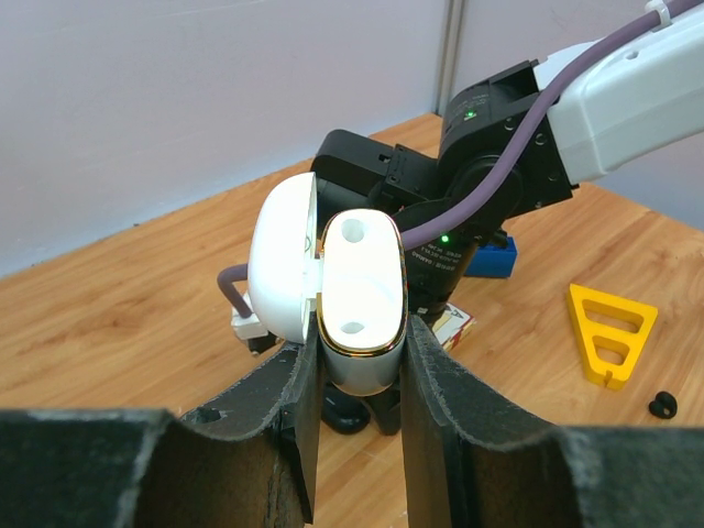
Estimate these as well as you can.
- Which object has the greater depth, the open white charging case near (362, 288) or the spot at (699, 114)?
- The spot at (699, 114) sits farther back.
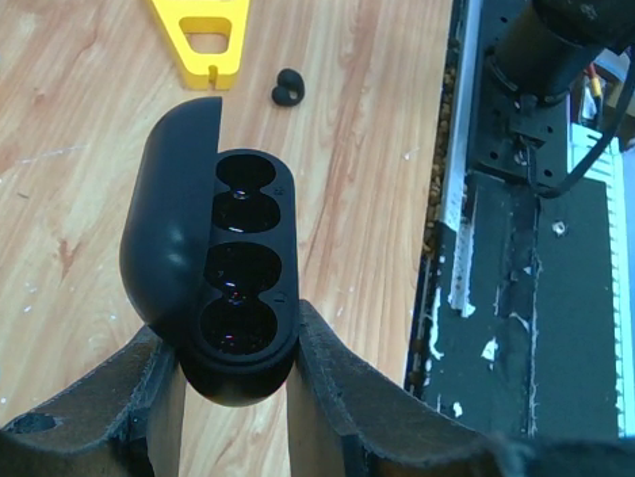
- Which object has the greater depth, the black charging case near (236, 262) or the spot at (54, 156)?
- The spot at (54, 156) sits farther back.
